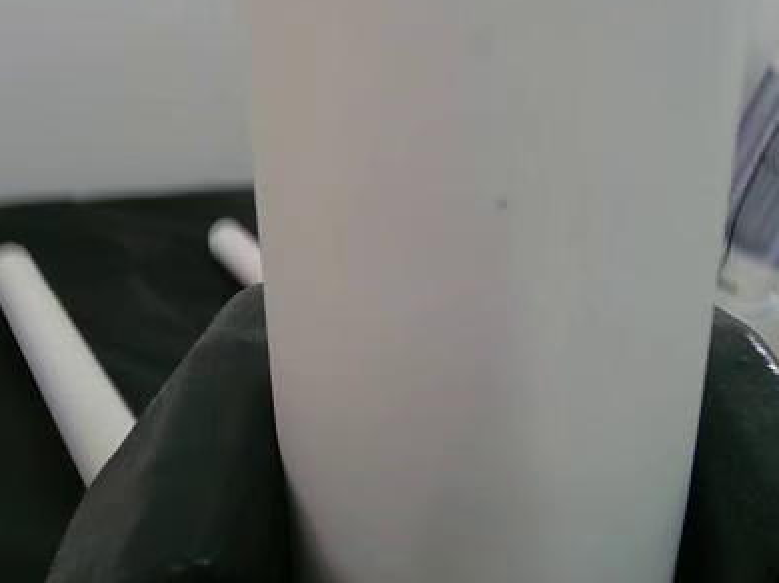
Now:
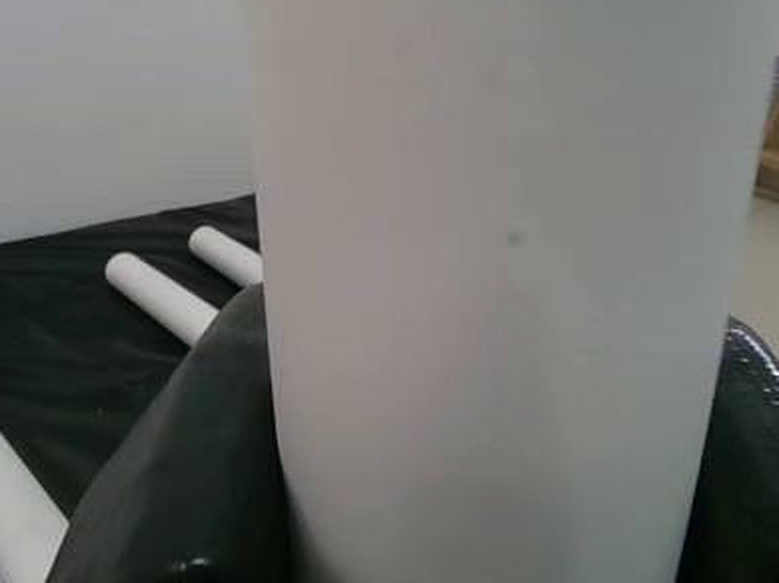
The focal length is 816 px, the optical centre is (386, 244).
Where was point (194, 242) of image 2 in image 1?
hidden
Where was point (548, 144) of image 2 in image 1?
out of view
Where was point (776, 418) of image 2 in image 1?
on the gripper
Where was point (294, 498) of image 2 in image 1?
on the gripper
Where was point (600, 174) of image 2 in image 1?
out of view
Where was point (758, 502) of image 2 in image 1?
on the gripper
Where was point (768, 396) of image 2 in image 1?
on the gripper
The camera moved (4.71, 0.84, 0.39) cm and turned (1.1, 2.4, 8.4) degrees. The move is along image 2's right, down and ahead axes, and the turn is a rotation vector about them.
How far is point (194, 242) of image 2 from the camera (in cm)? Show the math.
Same point in image 1: hidden, so can't triangulate
Depth by eye: about 62.0 cm
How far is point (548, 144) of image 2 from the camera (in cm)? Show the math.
Same point in image 1: out of view, so can't triangulate
Depth by eye: about 5.2 cm
